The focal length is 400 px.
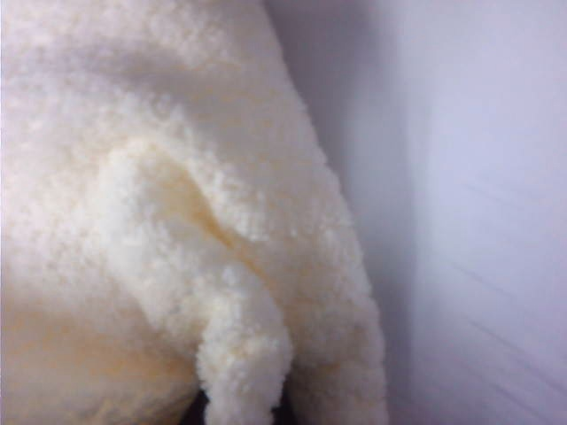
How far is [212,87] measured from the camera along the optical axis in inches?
4.02

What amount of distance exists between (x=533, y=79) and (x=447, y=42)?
0.074 ft

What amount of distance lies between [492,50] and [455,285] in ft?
0.19

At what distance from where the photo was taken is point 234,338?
8.7 centimetres

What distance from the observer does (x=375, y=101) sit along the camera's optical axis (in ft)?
0.35

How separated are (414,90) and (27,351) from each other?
0.404ft

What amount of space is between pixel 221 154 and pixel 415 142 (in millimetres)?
50

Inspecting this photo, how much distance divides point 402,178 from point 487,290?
3.3 cm

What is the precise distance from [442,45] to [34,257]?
0.12 meters

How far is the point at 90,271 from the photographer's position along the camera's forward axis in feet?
0.34

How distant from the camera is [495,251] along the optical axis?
0.10 metres

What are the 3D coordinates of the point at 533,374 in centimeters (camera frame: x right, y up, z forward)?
(5.5, -3.7, 9.0)

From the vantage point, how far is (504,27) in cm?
10.0

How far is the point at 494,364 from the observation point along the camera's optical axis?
0.304 ft

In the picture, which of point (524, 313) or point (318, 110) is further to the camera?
point (318, 110)

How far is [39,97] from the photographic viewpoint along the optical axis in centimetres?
10.6

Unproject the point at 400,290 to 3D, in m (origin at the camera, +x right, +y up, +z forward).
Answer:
(0.028, -0.020, 0.101)

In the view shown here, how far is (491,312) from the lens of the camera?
9.4 cm

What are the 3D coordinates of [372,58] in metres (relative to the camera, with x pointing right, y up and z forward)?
(0.023, 0.041, 0.109)
